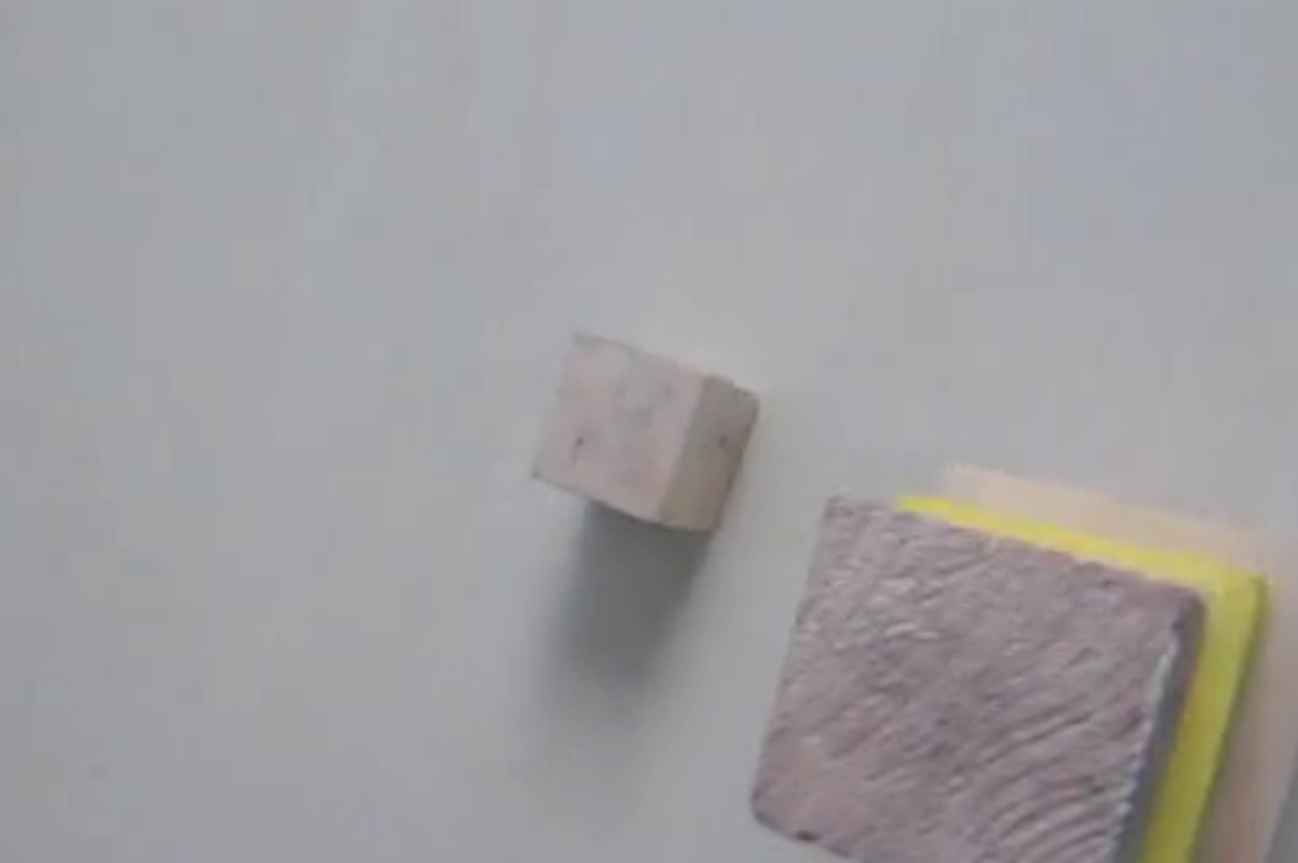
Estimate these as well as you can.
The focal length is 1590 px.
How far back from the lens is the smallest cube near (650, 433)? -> About 0.394 metres.
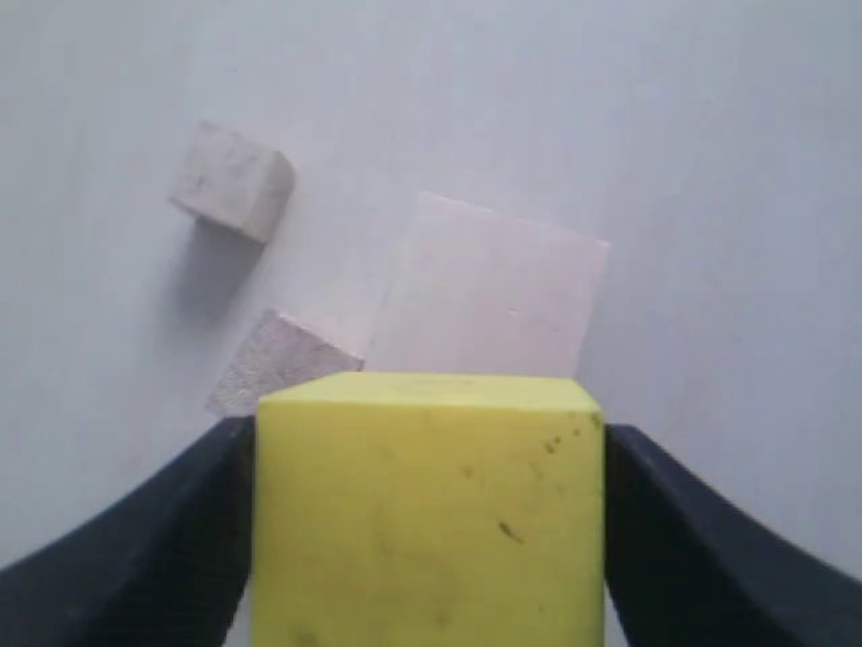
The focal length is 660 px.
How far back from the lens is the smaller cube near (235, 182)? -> About 0.302 metres.
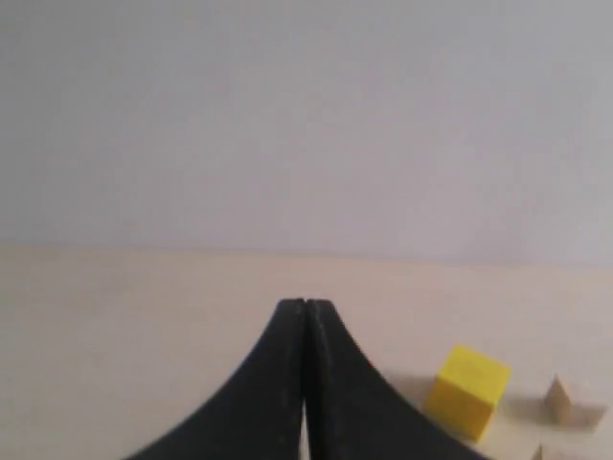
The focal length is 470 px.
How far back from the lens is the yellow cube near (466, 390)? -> About 0.457 metres.
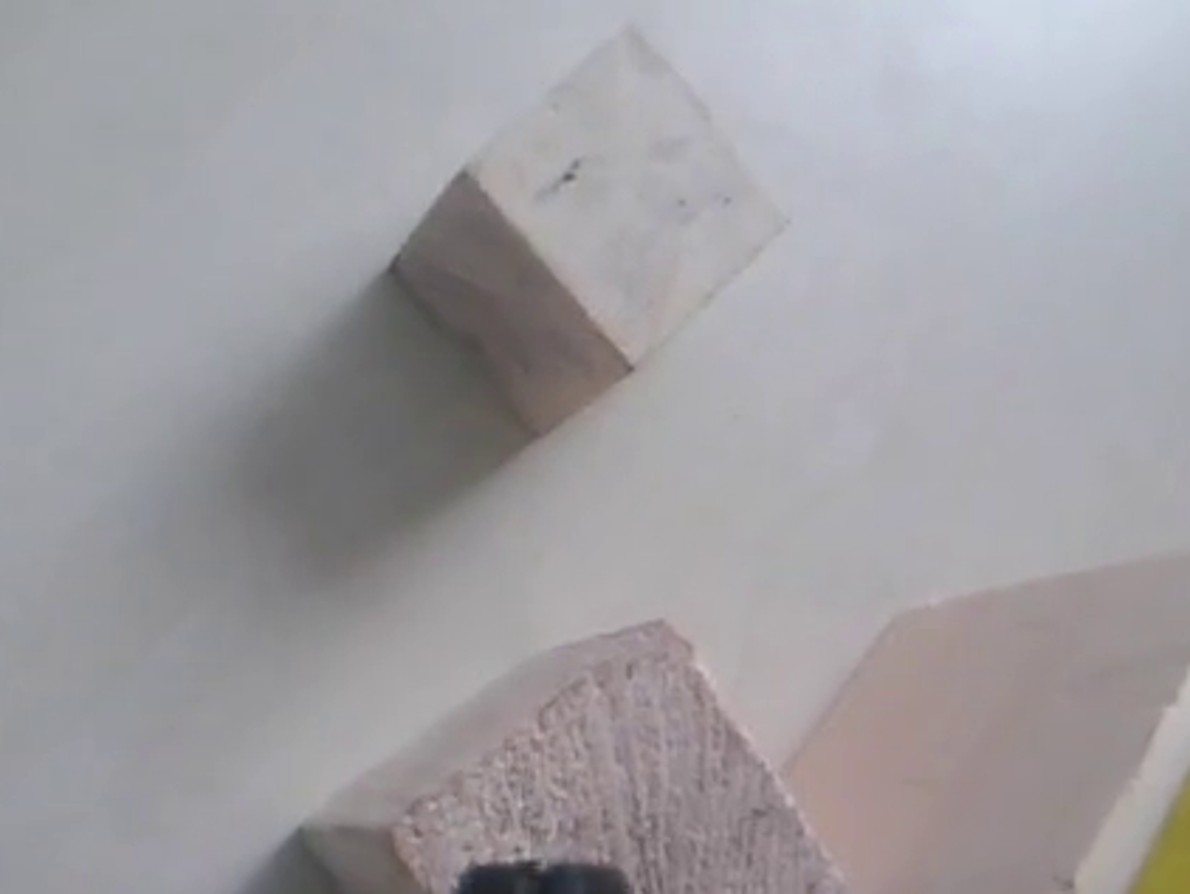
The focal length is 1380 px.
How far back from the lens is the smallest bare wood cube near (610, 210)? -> About 0.204 metres.
